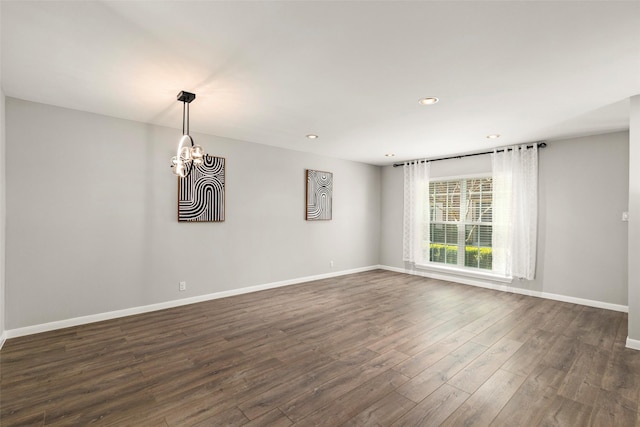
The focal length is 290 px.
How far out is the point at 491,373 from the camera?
246 cm

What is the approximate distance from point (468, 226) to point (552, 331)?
8.66ft

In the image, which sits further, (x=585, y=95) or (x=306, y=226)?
(x=306, y=226)

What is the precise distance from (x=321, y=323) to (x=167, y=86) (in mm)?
3031

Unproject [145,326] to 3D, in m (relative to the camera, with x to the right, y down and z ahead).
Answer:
(-2.02, 1.31, 3.41)

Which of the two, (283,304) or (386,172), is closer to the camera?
(283,304)

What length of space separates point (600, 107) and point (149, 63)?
14.8 ft

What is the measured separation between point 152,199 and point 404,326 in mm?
3637

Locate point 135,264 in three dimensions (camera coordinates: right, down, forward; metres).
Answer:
(-2.40, 0.66, 3.83)

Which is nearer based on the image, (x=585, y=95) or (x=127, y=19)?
(x=127, y=19)

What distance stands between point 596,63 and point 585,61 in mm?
114

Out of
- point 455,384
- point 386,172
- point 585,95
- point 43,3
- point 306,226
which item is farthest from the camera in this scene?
point 386,172

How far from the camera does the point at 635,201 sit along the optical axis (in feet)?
9.60

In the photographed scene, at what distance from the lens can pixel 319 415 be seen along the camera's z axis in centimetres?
193

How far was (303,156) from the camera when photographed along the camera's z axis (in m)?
5.67

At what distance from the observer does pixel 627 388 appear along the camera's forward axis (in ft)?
7.39

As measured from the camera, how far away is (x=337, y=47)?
83.5 inches

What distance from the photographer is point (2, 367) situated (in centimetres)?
248

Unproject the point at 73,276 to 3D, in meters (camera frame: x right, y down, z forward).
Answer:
(-2.86, 0.73, 3.42)

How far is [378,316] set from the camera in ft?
12.5

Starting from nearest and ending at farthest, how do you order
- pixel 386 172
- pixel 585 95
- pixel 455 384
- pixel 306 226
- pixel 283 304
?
pixel 455 384
pixel 585 95
pixel 283 304
pixel 306 226
pixel 386 172

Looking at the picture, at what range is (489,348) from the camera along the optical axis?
9.59ft

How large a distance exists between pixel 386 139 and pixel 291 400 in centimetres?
381
